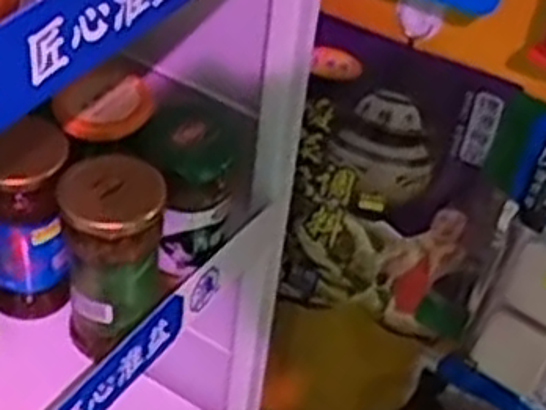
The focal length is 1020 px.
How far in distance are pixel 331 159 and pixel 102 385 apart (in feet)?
1.019

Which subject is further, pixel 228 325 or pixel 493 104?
pixel 228 325

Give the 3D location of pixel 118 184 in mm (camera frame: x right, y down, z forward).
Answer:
(-93, -12, 611)

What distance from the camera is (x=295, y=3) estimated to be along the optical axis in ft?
2.143

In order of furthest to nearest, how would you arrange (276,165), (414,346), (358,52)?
(414,346), (358,52), (276,165)

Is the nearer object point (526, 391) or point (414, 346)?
point (526, 391)

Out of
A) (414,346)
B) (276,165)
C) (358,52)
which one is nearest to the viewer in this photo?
(276,165)

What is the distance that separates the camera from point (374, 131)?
842 mm

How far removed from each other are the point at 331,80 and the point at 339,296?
19.6 cm

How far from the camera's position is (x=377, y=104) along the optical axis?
2.732ft

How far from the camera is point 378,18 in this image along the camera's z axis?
0.804 metres

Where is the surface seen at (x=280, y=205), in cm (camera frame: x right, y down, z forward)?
(0.5, 0.0, 75.9)

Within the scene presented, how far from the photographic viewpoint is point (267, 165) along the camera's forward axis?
2.446ft

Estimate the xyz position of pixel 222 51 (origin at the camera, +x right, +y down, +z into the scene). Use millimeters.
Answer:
(-36, -107, 714)

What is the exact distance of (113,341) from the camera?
66.6cm

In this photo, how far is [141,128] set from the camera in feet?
2.181

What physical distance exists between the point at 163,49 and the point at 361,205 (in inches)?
9.01

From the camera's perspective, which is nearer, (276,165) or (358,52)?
(276,165)

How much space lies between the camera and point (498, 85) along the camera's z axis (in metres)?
0.789

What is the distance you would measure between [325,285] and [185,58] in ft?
0.879

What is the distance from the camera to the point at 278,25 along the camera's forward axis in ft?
2.199

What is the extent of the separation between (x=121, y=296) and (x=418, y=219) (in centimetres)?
31.2
